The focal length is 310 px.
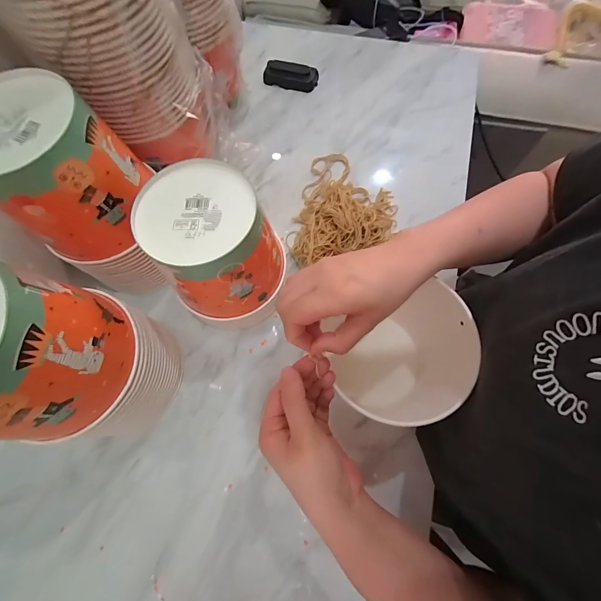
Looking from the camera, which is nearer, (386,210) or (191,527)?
(191,527)

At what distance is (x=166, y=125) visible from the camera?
405 mm

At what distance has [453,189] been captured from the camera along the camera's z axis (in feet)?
1.739

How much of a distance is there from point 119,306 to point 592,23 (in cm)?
142.8

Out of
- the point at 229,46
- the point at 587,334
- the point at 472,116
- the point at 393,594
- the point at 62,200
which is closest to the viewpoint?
the point at 587,334

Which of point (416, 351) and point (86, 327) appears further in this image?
point (416, 351)

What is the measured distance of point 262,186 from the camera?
536 millimetres

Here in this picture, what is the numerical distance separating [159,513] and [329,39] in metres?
0.899

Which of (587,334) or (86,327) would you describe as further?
(86,327)

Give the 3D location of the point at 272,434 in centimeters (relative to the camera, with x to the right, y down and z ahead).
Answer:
(-2.4, 11.5, 26.3)

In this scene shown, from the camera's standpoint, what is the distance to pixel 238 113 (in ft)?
1.898

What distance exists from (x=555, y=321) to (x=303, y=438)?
0.664ft

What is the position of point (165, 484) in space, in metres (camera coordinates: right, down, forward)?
(-0.175, 0.238, 0.396)

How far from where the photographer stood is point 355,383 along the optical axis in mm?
420

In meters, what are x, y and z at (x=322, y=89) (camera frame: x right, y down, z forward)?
(0.044, -0.420, 0.610)

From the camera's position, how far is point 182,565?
0.371 metres

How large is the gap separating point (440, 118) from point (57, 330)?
679mm

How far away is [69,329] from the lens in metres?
0.254

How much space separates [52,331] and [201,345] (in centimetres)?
22.7

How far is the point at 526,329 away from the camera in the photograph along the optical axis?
23.1 centimetres

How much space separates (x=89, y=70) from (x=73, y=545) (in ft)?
1.814

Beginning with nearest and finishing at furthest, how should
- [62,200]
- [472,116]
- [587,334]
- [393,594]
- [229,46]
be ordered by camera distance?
[587,334] → [393,594] → [62,200] → [229,46] → [472,116]

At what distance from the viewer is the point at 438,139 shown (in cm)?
56.4
